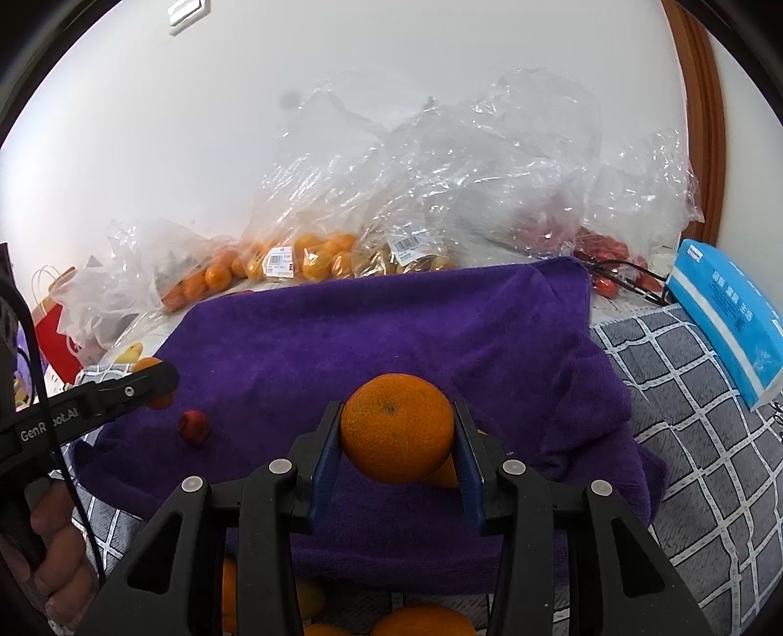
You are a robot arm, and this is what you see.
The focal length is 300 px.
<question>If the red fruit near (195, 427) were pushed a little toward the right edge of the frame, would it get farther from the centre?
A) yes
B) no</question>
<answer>B</answer>
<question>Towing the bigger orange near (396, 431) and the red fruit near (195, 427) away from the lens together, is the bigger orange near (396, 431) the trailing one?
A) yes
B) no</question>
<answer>A</answer>
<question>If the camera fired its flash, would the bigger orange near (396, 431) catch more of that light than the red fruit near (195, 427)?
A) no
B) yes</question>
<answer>B</answer>
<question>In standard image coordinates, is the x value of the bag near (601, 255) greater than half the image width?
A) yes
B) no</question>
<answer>A</answer>
